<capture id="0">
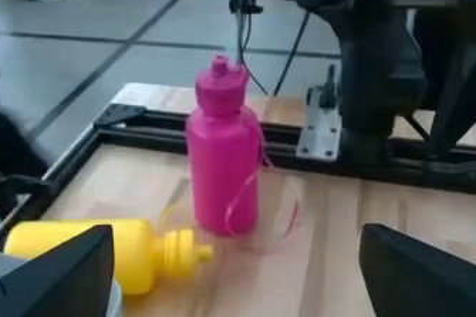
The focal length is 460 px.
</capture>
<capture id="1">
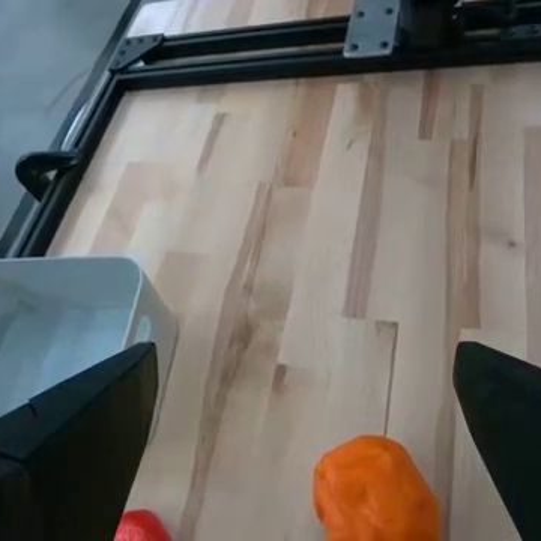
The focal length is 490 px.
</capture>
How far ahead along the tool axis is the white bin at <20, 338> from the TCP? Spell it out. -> Thirty-one centimetres
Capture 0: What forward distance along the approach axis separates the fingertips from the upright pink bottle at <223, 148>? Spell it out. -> Thirty-two centimetres
